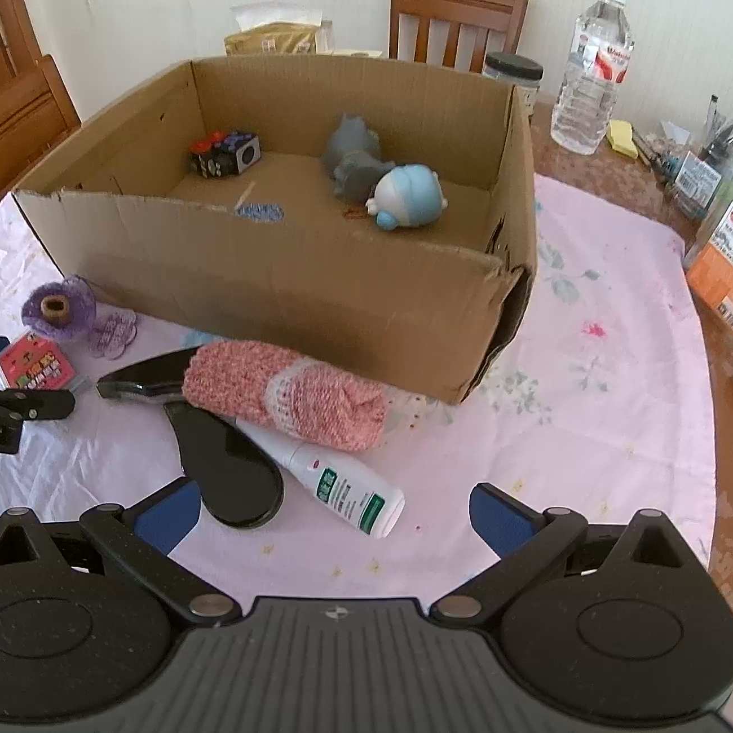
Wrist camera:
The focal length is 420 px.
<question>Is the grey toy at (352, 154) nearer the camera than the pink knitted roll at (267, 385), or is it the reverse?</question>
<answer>the pink knitted roll</answer>
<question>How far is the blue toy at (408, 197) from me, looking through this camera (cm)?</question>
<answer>26 cm</answer>
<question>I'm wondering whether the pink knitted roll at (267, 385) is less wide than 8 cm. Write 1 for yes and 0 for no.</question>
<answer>1</answer>
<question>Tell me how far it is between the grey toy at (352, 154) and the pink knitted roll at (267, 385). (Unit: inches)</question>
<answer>8 in</answer>
